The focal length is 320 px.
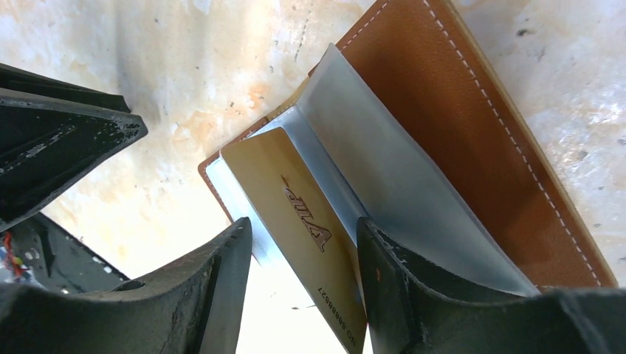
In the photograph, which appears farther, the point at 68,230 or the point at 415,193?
the point at 68,230

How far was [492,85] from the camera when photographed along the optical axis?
0.362 ft

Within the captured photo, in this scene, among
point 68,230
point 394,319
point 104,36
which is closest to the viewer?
point 394,319

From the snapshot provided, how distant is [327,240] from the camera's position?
13.4cm

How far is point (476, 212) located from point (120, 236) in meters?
0.28

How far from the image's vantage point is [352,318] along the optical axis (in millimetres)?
125

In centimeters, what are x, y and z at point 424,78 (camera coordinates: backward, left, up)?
(-12.0, -4.2, 3.8)

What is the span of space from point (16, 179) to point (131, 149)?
7.6 centimetres

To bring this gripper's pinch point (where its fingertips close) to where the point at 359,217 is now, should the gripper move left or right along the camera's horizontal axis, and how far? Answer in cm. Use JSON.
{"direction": "right", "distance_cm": 2.4}

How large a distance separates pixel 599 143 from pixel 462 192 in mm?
45

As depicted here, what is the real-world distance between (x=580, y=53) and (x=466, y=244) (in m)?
0.07

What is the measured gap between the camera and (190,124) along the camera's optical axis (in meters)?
0.19

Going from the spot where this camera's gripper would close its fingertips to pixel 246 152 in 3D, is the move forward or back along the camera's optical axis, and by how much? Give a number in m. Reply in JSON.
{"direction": "back", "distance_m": 0.025}

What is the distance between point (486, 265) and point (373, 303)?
46 mm

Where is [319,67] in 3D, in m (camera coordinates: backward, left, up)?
(-0.132, -0.002, 0.046)

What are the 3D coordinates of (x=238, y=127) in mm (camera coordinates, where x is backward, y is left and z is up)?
(-171, 40, 28)

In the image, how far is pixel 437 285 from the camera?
75mm

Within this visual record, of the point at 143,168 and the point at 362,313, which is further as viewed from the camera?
the point at 143,168

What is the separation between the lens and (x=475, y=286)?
7.4 centimetres

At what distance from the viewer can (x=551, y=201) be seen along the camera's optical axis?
11.4 cm

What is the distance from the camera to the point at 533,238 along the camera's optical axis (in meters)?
0.12

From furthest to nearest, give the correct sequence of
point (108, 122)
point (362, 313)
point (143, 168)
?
point (143, 168)
point (108, 122)
point (362, 313)

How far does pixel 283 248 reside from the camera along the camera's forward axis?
0.384ft

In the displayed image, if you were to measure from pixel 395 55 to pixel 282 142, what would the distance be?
0.189 feet

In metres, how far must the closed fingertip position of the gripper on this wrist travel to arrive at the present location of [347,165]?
0.03

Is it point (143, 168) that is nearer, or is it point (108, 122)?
point (108, 122)

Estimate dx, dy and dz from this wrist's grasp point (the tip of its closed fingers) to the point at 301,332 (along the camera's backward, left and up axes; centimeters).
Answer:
(-5.5, 0.4, -7.8)
